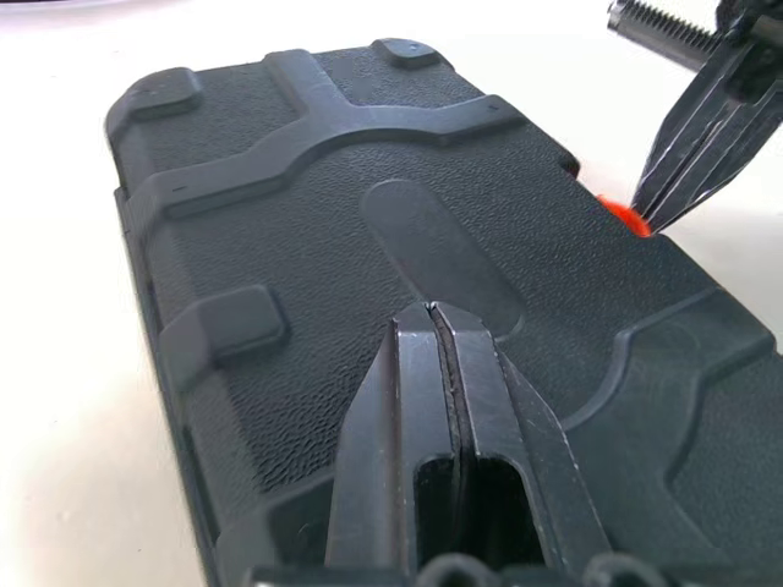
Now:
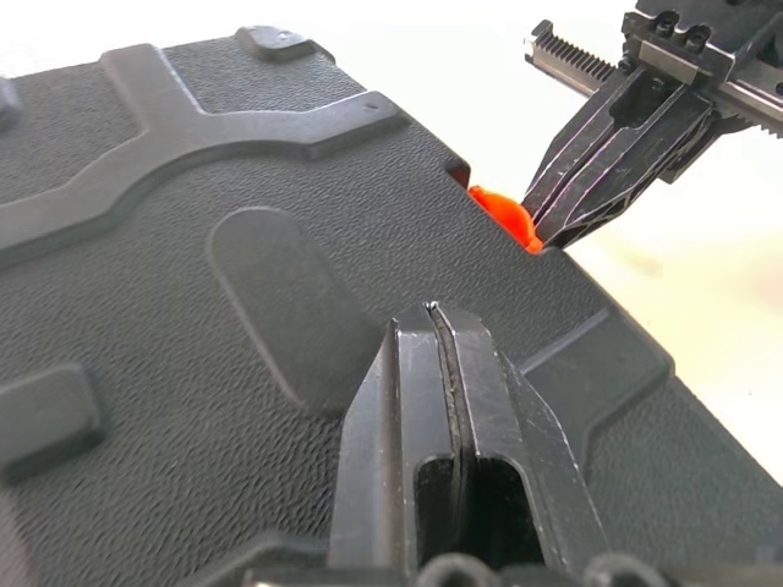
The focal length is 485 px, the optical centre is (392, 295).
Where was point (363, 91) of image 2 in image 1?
[484, 95]
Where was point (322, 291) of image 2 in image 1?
[460, 248]
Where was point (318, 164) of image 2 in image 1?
[450, 150]
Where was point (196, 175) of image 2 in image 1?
[348, 152]
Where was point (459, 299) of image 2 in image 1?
[578, 266]
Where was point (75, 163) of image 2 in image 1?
[250, 137]
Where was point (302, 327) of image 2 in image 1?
[445, 274]
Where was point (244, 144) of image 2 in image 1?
[387, 130]
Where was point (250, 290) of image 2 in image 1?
[399, 242]
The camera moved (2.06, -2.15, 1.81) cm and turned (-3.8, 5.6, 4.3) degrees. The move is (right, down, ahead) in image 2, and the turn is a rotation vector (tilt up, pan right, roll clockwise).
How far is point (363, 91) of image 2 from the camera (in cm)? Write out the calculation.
Same point in image 1: (484, 95)
Lens distortion: small
Corrected for the turn = (484, 95) rotated by (3.8, -5.6, -4.3) degrees = (421, 54)
Parallax in x = 421 - 363 = 58 px
Pixels from centre = 421 - 392 = 29 px
Depth = (focal length × move right - pixels from centre × move ahead) / parallax = (485 × 2.06 - 29 × 1.81) / 58 = (999.1 - 52.49) / 58 = 946.61 / 58 = 16.3 cm
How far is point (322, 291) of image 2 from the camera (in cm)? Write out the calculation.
Same point in image 1: (460, 248)
Lens distortion: small
Corrected for the turn = (460, 248) rotated by (3.8, -5.6, -4.3) degrees = (408, 213)
Parallax in x = 408 - 322 = 86 px
Pixels from centre = 408 - 392 = 16 px
Depth = (focal length × move right - pixels from centre × move ahead) / parallax = (485 × 2.06 - 16 × 1.81) / 86 = (999.1 - 28.96) / 86 = 970.14 / 86 = 11.3 cm
